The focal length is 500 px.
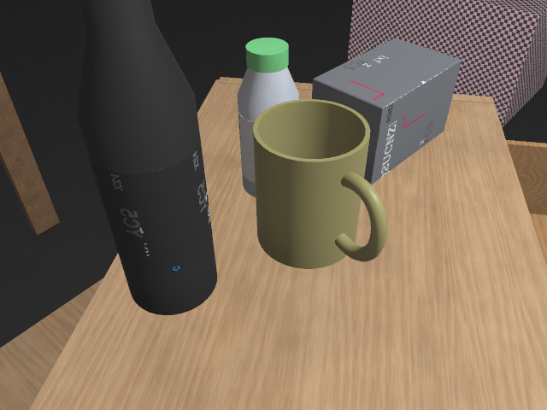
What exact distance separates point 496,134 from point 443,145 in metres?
0.059

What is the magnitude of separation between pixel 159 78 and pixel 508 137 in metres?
2.336

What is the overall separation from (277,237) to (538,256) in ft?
0.624

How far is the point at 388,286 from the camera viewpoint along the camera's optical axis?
0.338 meters

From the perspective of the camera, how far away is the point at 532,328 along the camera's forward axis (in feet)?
1.020

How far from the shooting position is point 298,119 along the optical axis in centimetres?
35.2

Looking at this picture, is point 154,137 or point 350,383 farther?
point 350,383

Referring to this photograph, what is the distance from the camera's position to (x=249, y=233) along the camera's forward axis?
14.88 inches

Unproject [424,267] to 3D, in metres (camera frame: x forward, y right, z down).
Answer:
(0.350, 0.107, 0.044)

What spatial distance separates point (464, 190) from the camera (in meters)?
0.415

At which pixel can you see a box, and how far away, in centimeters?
(394, 98), 38.2 centimeters

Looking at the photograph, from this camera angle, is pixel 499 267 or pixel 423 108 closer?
pixel 499 267

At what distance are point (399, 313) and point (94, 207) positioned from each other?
177.4 cm

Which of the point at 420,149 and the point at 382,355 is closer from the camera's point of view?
the point at 382,355

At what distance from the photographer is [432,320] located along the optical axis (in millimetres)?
316

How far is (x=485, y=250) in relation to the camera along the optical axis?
36.2cm

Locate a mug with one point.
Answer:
(314,190)

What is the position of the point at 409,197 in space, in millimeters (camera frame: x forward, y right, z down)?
(408, 112, -6)

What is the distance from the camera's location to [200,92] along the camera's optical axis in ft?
8.569
